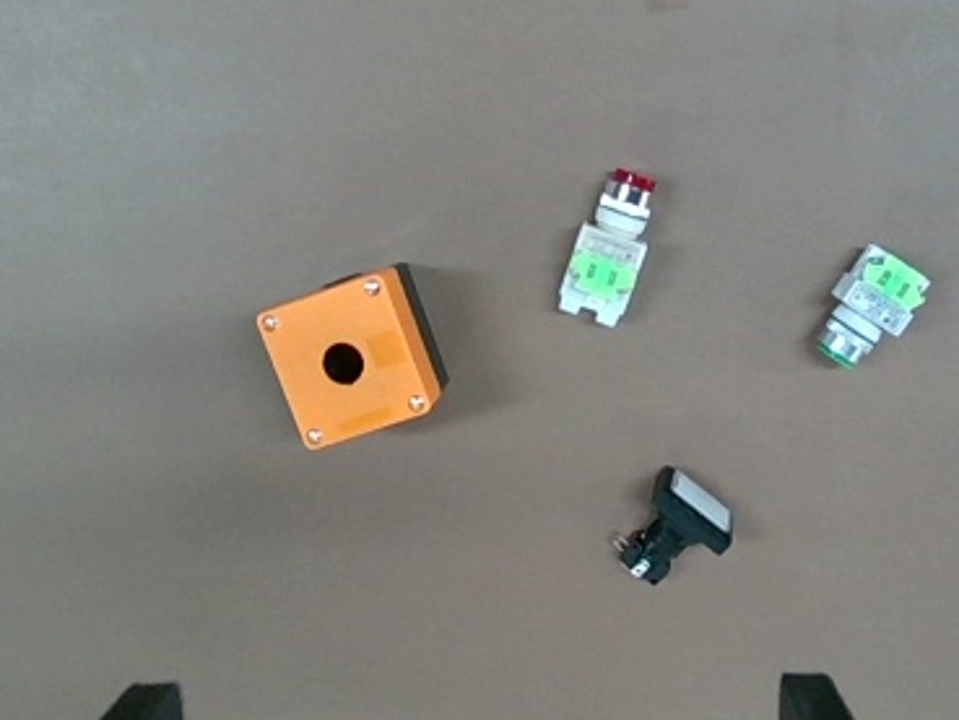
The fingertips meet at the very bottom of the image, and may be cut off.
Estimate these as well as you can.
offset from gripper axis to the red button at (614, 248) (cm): right: 4.3 / up: 6.8
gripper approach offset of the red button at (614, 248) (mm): 381
